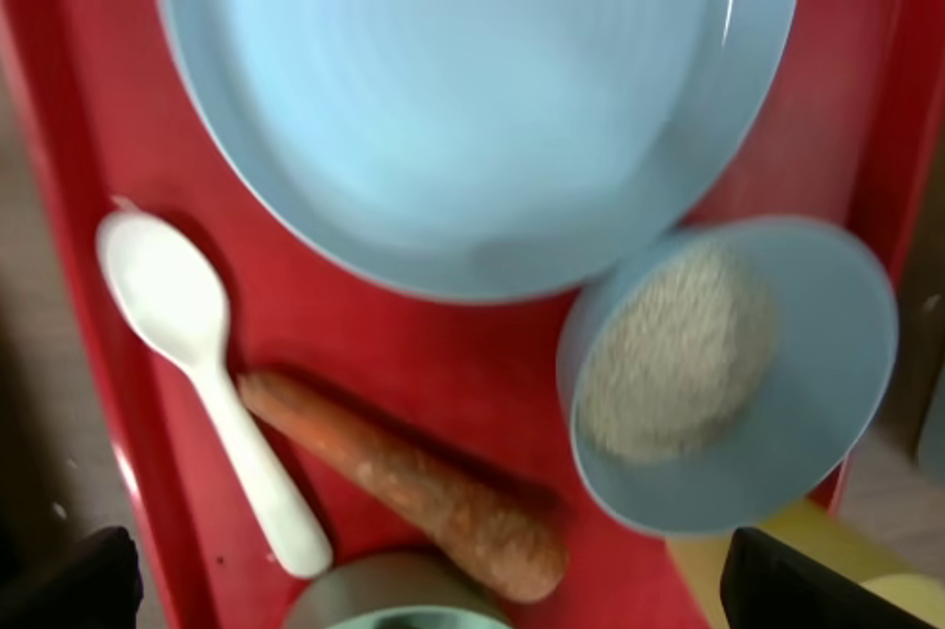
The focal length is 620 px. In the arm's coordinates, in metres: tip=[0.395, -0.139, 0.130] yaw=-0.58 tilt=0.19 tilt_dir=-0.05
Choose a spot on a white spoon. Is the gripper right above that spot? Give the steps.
White spoon: at (163, 282)
Spot straight below the gripper: (372, 302)
Gap right in the image ≈ -0.068 m
Gap up in the image ≈ 0.013 m
Image right, in the arm's axes = (cos(yaw), sin(yaw)) = (cos(-0.58), sin(-0.58)) = (0.836, -0.548)
Image up, in the arm's axes = (-sin(yaw), cos(yaw)) = (0.548, 0.836)
Move = gap right × image right + gap up × image up = -0.068 × (0.836, -0.548) + 0.013 × (0.548, 0.836) = (-0.050, 0.048) m
Target = tip + move = (0.395, -0.139) + (-0.050, 0.048) = (0.345, -0.091) m
Length of the move = √((-0.050)² + 0.048²) = 0.069 m
Lined up (within 0.02 m)? 0.069 ≥ 0.02, so no
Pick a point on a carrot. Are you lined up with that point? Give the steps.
Carrot: at (507, 550)
Spot straight below the gripper: (372, 302)
Gap right in the image ≈ 0.047 m
Gap up in the image ≈ -0.091 m
Image right, in the arm's axes = (cos(yaw), sin(yaw)) = (cos(-0.58), sin(-0.58)) = (0.836, -0.548)
Image up, in the arm's axes = (-sin(yaw), cos(yaw)) = (0.548, 0.836)
Move = gap right × image right + gap up × image up = 0.047 × (0.836, -0.548) + (-0.091) × (0.548, 0.836) = (-0.011, -0.102) m
Target = tip + move = (0.395, -0.139) + (-0.011, -0.102) = (0.384, -0.241) m
Length of the move = √((-0.011)² + (-0.102)²) = 0.103 m
Lined up (within 0.02 m)? 0.103 ≥ 0.02, so no
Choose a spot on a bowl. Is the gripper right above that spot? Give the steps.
Bowl: at (705, 492)
Spot straight below the gripper: (372, 302)
Gap right in the image ≈ 0.129 m
Gap up in the image ≈ -0.076 m
Image right, in the arm's axes = (cos(yaw), sin(yaw)) = (cos(-0.58), sin(-0.58)) = (0.836, -0.548)
Image up, in the arm's axes = (-sin(yaw), cos(yaw)) = (0.548, 0.836)
Move = gap right × image right + gap up × image up = 0.129 × (0.836, -0.548) + (-0.076) × (0.548, 0.836) = (0.066, -0.134) m
Target = tip + move = (0.395, -0.139) + (0.066, -0.134) = (0.461, -0.273) m
Length of the move = √(0.066² + (-0.134)²) = 0.149 m
Lined up (within 0.02 m)? 0.149 ≥ 0.02, so no
